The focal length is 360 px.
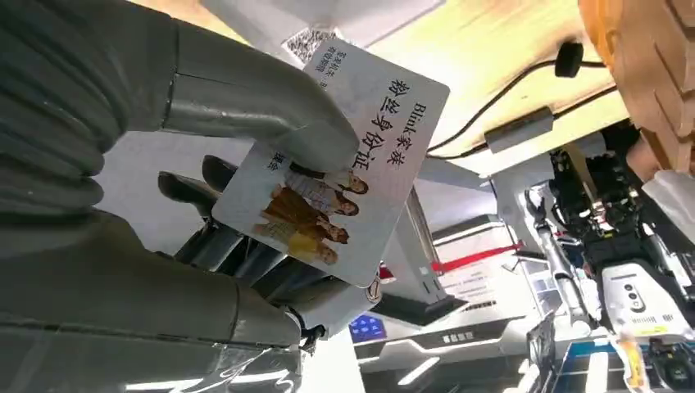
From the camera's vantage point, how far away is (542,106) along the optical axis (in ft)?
1.222

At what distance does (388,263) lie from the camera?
138.4cm

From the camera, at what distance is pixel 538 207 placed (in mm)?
2030

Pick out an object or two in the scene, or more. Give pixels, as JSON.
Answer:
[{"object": "card", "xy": [369, 220]}]

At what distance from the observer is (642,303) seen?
1583 millimetres
